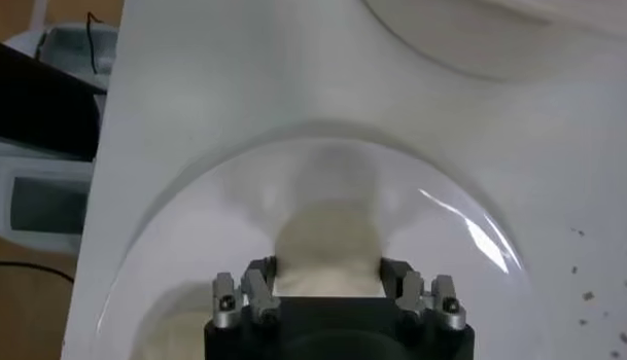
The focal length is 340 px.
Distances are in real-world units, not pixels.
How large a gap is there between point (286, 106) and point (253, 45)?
0.206ft

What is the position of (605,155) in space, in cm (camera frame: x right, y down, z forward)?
(25.5, -2.1, 29.3)

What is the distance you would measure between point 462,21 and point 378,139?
0.139 metres

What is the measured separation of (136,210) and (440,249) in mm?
244

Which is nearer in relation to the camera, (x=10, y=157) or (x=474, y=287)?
(x=474, y=287)

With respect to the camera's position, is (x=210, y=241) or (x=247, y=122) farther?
(x=247, y=122)

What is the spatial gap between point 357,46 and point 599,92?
221mm

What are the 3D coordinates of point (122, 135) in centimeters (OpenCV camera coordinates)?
(-15.9, -3.7, 27.7)

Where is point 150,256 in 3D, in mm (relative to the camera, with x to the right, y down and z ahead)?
(-117, 55, 240)

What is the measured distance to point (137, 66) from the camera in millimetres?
288

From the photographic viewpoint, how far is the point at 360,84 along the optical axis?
29.4 centimetres

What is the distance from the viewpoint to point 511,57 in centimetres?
30.4

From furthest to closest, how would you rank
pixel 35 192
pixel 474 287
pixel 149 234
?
pixel 35 192, pixel 474 287, pixel 149 234

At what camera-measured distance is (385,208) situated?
26.5 cm

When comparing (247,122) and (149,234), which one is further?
(247,122)

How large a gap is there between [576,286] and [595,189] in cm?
8.4

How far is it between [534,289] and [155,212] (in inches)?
12.29

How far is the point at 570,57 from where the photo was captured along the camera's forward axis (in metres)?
0.307

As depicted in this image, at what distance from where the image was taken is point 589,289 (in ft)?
0.896

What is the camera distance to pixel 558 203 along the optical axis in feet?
0.931

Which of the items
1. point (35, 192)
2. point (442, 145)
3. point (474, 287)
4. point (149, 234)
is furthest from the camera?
point (35, 192)

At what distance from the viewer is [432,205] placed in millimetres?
263

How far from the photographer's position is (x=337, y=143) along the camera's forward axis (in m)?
0.255
